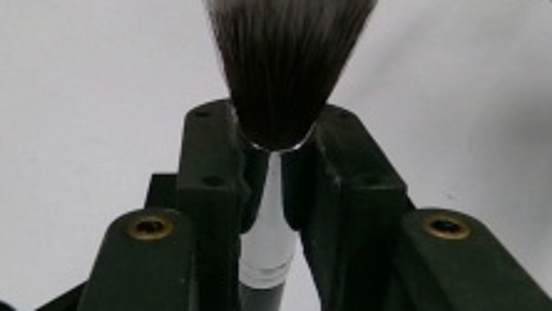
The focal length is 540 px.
The depth at the makeup brush at pixel column 299, row 8 is 6.9 centimetres.
Out of the spot at column 33, row 247 and the spot at column 170, row 245, closest to the camera is the spot at column 170, row 245.
The spot at column 356, row 240 lies at a distance from the makeup brush at pixel column 299, row 8 of about 3.5 centimetres.
The depth of the spot at column 361, row 145 is 9.2 centimetres.
Measured from the camera, the spot at column 356, row 240 is 8.1 centimetres away.
Measured from the camera, the farther of the spot at column 8, row 31 and the spot at column 545, row 267 is the spot at column 8, row 31.
From the look of it, the spot at column 326, row 230 is 8.7 centimetres from the camera.
